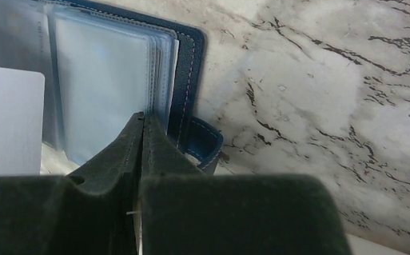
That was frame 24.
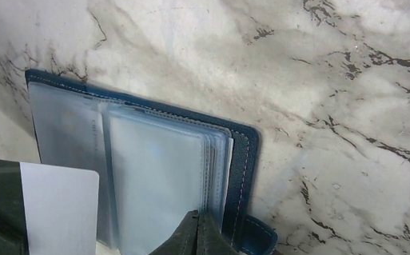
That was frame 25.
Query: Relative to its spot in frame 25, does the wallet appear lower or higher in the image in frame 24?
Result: higher
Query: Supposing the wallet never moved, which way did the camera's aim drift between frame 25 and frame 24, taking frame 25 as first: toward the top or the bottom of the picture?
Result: the bottom
